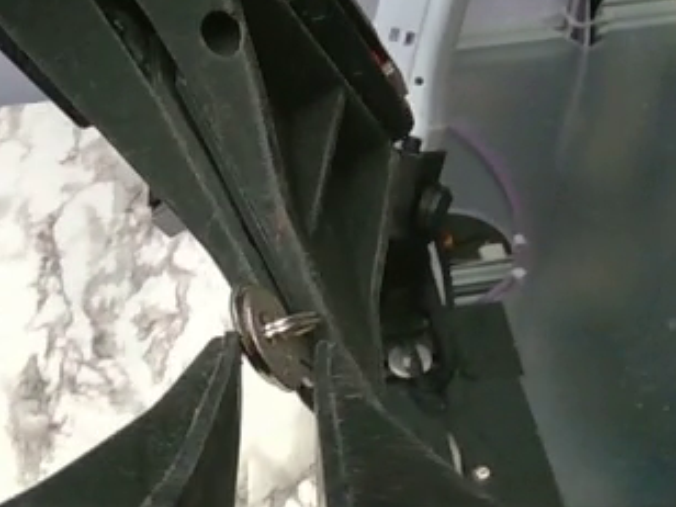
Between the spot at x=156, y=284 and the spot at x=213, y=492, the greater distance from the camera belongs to the spot at x=156, y=284.
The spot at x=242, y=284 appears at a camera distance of 172 mm.
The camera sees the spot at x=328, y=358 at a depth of 133 mm.
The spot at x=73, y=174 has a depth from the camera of 760 mm.
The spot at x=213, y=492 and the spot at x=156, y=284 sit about 591 mm from each other.
